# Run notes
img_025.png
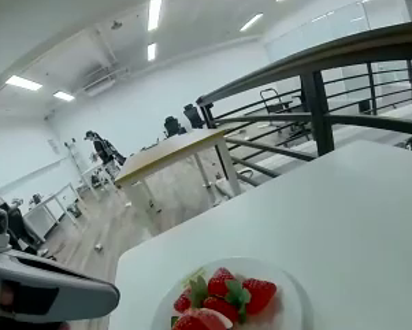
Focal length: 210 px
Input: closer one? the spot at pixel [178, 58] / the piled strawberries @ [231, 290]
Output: The piled strawberries @ [231, 290]
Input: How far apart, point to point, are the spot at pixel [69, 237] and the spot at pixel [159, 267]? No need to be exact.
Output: 3.8m
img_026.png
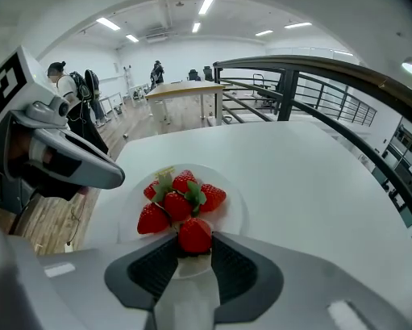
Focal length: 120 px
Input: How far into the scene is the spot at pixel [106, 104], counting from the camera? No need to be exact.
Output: 3.7m
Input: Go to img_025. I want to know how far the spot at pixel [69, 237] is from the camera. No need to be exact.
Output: 3.1m
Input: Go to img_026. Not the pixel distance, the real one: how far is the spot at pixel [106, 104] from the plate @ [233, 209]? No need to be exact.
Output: 5.9m
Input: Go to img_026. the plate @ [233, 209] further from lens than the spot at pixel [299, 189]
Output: Nope
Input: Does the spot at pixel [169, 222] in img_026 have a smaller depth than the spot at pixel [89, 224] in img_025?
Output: Yep
